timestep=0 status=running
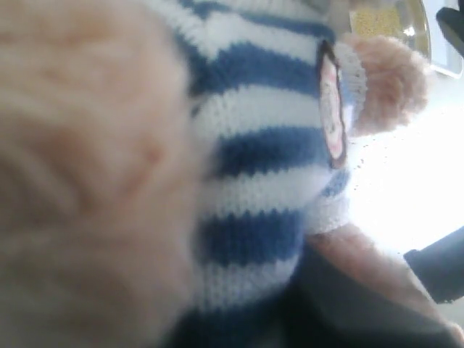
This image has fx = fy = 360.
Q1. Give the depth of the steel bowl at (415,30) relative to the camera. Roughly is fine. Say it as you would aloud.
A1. three hundred twenty-eight millimetres

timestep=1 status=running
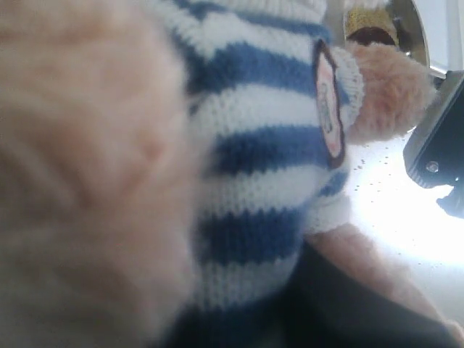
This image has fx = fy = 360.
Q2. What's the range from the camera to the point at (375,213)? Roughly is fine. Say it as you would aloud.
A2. three hundred eighty-six millimetres

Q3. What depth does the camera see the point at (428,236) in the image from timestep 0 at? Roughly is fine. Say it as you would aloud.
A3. four hundred fifty-nine millimetres

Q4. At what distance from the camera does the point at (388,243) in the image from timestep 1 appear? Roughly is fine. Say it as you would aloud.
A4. three hundred ninety-eight millimetres

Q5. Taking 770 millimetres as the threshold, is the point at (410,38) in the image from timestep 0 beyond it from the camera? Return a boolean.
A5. false

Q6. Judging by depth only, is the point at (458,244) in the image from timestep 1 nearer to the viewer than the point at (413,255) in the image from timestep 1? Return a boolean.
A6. false

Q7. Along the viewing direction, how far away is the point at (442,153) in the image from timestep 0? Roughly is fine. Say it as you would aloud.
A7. five hundred five millimetres

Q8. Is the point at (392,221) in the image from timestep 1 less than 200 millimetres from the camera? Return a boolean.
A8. false

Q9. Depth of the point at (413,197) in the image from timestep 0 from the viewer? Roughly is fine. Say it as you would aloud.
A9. four hundred forty-four millimetres

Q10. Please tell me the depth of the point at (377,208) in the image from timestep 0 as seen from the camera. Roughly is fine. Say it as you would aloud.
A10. three hundred ninety-five millimetres

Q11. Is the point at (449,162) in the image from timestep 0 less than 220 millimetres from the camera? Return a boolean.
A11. false

